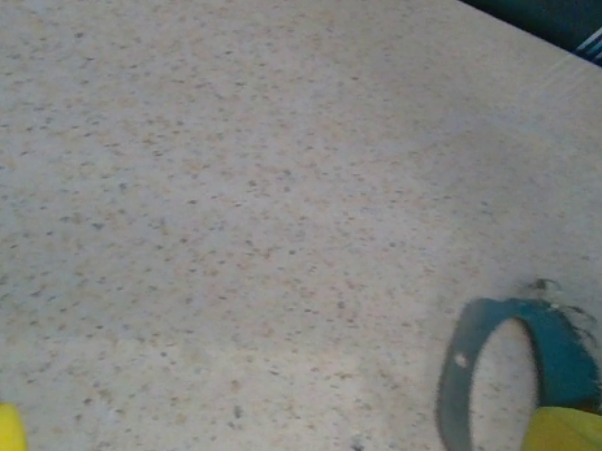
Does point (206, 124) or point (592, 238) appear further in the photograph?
point (592, 238)

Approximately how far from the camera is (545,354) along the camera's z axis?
13.41 inches

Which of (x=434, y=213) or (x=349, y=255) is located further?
(x=434, y=213)

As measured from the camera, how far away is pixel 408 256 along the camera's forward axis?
322 mm

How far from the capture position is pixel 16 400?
0.179 m

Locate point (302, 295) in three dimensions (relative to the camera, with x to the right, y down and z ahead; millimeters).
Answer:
(0, 37, 267)

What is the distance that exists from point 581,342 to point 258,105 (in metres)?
0.281

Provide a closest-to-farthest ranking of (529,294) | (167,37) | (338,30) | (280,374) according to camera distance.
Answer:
1. (280,374)
2. (167,37)
3. (529,294)
4. (338,30)

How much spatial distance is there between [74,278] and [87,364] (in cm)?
3.8

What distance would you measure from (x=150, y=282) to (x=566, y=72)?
54.7 cm

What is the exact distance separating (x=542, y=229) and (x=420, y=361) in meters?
0.192

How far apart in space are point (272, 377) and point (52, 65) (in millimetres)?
194

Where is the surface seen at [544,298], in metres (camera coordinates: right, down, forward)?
(0.174, 0.052, 0.372)

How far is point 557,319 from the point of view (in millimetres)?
365

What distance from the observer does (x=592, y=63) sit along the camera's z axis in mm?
677

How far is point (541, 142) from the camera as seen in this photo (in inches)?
18.91

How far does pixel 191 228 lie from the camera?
253 mm

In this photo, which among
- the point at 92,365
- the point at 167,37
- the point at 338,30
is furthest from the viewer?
the point at 338,30

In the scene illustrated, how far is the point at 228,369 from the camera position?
22.7 centimetres

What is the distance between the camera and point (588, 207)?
0.468 metres

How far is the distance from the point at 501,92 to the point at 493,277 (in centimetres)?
21.4

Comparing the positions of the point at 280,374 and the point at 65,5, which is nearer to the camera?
the point at 280,374

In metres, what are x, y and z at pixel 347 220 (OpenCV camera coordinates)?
(0.028, -0.003, 0.310)
